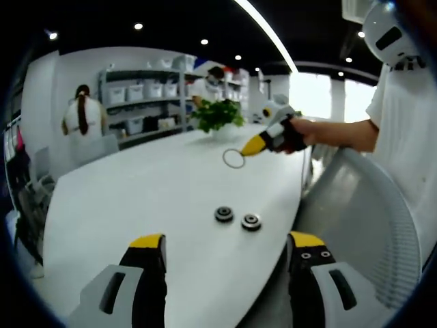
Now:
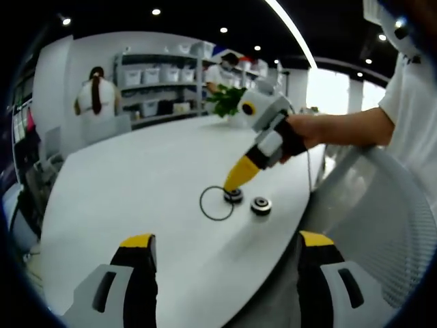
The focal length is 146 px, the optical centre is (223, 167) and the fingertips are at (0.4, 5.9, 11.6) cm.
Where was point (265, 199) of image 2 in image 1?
[254, 215]
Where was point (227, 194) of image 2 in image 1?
[218, 214]
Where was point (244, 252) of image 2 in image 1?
[240, 266]
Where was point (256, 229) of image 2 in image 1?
[248, 244]
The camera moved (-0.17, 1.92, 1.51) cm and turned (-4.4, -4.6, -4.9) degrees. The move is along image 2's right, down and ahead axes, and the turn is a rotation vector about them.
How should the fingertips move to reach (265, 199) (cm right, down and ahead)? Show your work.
Match in image 1: (254, 215)
Lens distortion: small
With the camera's turn undone = (254, 215) rotated by (4.4, 4.6, 4.9) degrees = (262, 207)
Shift in y = 207 - 199 = 8 px, too small to triangulate
Estimated depth: about 28.1 cm
Right of the camera: about 8.5 cm
Down from the camera: about 6.4 cm
From the fingertips = (right, down, depth) - fingertips = (8.5, 6.4, 28.1) - (0.4, 5.9, 11.6) = (8.1, 0.5, 16.5) cm
Would closing now pinch that exact spot? no
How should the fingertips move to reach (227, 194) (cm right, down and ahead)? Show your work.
Match in image 1: (218, 214)
Lens distortion: small
With the camera's turn undone = (218, 214) rotated by (4.4, 4.6, 4.9) degrees = (226, 202)
Shift in y = 202 - 194 = 8 px, too small to triangulate
Estimated depth: about 29.7 cm
Right of the camera: about 1.0 cm
Down from the camera: about 5.5 cm
From the fingertips = (right, down, depth) - fingertips = (1.0, 5.5, 29.7) - (0.4, 5.9, 11.6) = (0.6, -0.4, 18.1) cm
Would closing now pinch that exact spot? no
